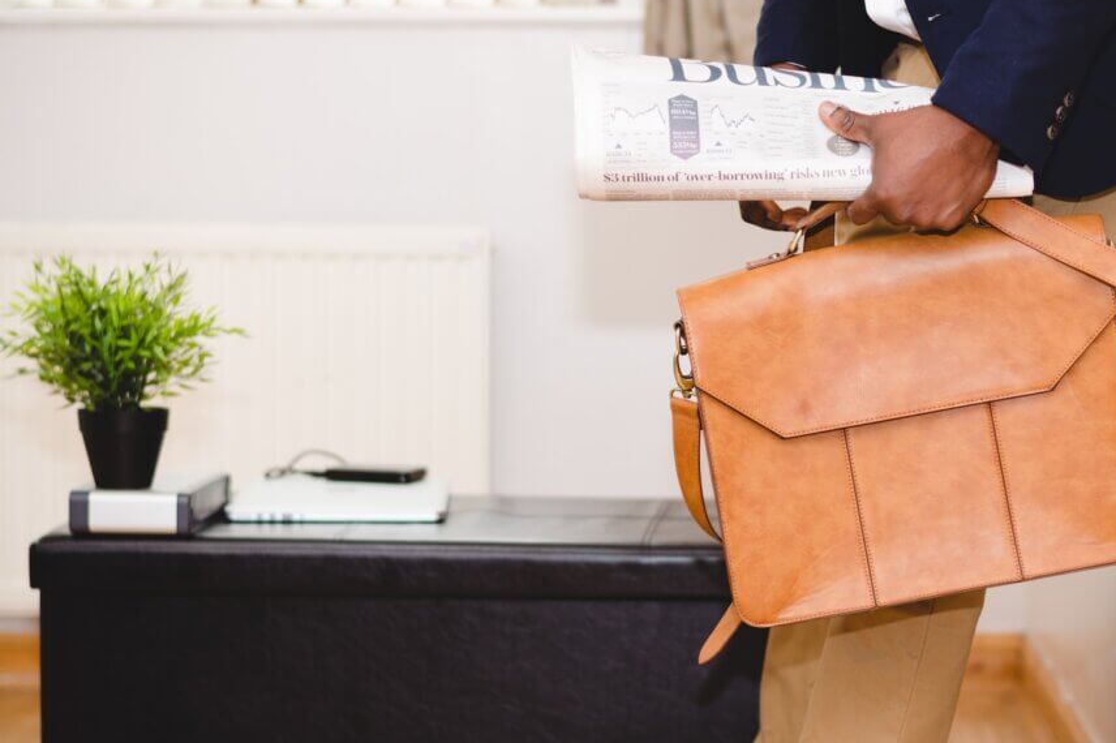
Quick one: is the black plant pot @ [123, 445] under 0.04 m wide? Answer yes or no. no
How long is the white notebook @ [338, 501] physically? 0.27 m
Longest visible extent of the rolled newspaper @ [725, 129]? 0.42 m
From where this photo was taken, how far away is the white notebook @ [338, 501]? 2.16 m
